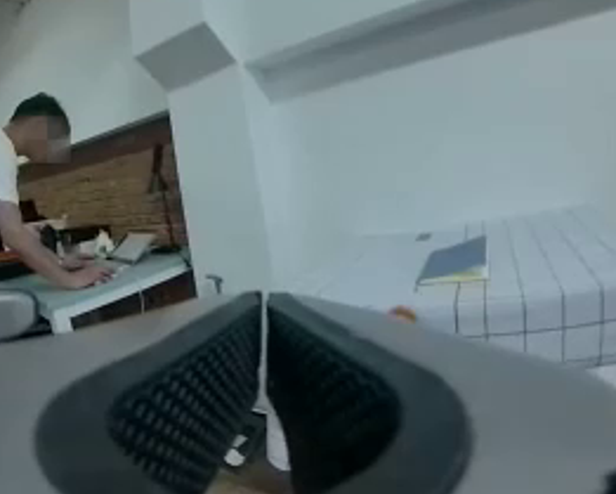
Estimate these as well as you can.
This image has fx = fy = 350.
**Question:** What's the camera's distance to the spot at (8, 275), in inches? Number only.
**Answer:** 50.3

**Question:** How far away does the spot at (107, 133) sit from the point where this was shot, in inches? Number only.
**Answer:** 62.6

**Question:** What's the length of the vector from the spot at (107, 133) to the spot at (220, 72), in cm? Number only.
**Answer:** 86.4

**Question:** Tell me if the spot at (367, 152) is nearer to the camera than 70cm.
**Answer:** no

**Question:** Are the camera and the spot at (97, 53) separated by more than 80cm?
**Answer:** yes

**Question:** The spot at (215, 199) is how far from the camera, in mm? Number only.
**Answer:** 1268

